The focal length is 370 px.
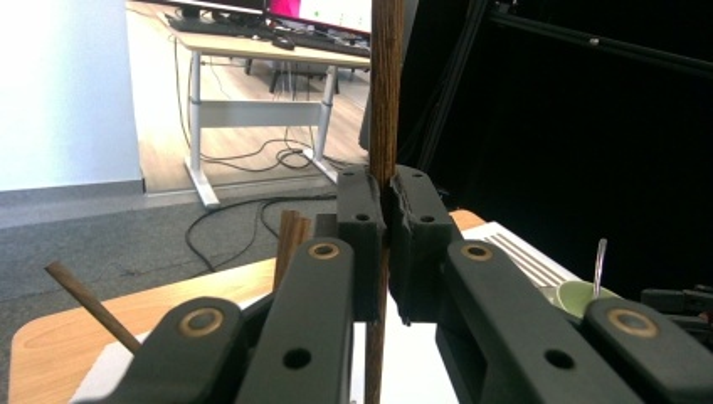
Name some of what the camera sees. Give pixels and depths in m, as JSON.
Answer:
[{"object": "long brown wooden chopstick", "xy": [387, 85], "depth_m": 0.096}]

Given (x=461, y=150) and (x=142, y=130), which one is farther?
(x=142, y=130)

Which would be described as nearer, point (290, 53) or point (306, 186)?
point (290, 53)

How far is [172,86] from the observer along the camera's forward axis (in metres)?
2.96

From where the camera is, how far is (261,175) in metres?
2.07

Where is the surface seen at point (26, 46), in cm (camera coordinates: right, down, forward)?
(-108.6, -51.2, 119.4)

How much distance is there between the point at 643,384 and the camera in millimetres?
50

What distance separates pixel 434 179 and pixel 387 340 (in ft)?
5.05

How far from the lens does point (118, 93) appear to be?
1.41 meters

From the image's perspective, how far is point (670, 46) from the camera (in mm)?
1090

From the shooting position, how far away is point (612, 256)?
4.137ft

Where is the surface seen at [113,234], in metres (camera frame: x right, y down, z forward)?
(-0.955, 0.130, 1.425)

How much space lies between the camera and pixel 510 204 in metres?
1.61

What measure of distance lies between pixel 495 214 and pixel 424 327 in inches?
52.59

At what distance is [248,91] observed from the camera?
3.28 m

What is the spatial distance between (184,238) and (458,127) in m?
1.34

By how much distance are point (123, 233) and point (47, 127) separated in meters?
0.47

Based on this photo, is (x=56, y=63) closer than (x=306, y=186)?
Yes
